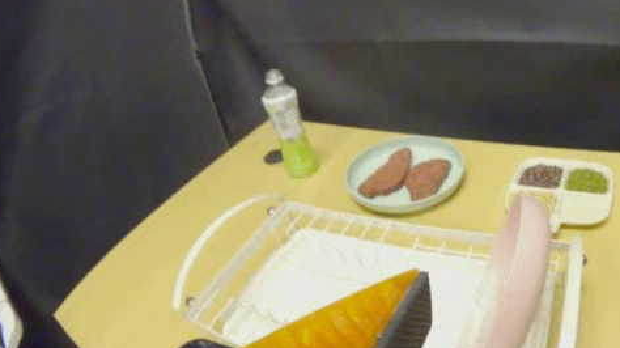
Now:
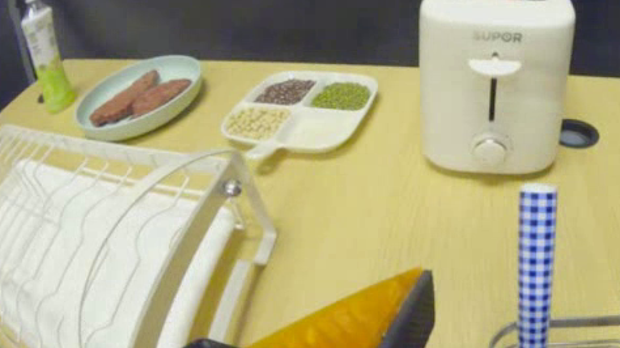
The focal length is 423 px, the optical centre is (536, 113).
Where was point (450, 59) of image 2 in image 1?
out of view
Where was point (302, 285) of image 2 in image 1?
[602, 312]
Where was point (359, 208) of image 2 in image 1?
out of view
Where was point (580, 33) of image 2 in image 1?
out of view
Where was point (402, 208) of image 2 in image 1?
out of view
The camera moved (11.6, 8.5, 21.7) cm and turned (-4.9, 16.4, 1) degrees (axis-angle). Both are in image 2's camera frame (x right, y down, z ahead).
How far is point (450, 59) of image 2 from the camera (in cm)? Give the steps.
Same point in image 1: out of view, so can't triangulate
Depth by eye ≈ 30.3 cm
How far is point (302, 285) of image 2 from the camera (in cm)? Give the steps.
Same point in image 1: (602, 312)
Lens distortion: too large to triangulate
Depth by eye ≈ 23.8 cm
